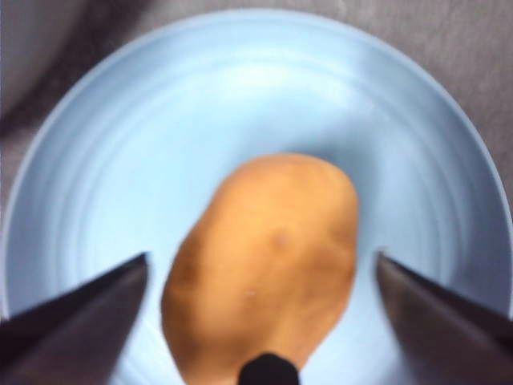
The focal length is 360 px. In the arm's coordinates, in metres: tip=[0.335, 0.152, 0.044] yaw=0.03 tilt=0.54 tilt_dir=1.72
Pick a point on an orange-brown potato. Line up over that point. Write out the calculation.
Orange-brown potato: at (259, 282)
Where the gripper would land: (262, 261)
Error right in the picture ≈ 0.001 m
Error up in the picture ≈ -0.006 m
Picture right, in the arm's axes = (cos(yaw), sin(yaw)) = (cos(0.03), sin(0.03)) = (1.000, 0.030)
Picture up, in the arm's axes = (-sin(yaw), cos(yaw)) = (-0.030, 1.000)
Move = error right * picture right + error up * picture up = 0.001 * (1.000, 0.030) + (-0.006) * (-0.030, 1.000) = (0.001, -0.006) m
Goal = tip + move = (0.335, 0.152) + (0.001, -0.006) = (0.336, 0.146) m
Distance to move = sqrt(0.001^2 + (-0.006)^2) = 0.006 m
Already lined up (within 0.02 m)? 0.006 < 0.02, so yes
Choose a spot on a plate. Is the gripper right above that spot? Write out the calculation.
Plate: at (218, 90)
Where the gripper would land: (262, 261)
Error right in the picture ≈ -0.022 m
Error up in the picture ≈ 0.076 m
Picture right, in the arm's axes = (cos(yaw), sin(yaw)) = (cos(0.03), sin(0.03)) = (1.000, 0.030)
Picture up, in the arm's axes = (-sin(yaw), cos(yaw)) = (-0.030, 1.000)
Move = error right * picture right + error up * picture up = -0.022 * (1.000, 0.030) + 0.076 * (-0.030, 1.000) = (-0.024, 0.075) m
Goal = tip + move = (0.335, 0.152) + (-0.024, 0.075) = (0.311, 0.227) m
Distance to move = sqrt((-0.024)^2 + 0.075^2) = 0.079 m
Lined up (within 0.02 m)? 0.079 >= 0.02, so no
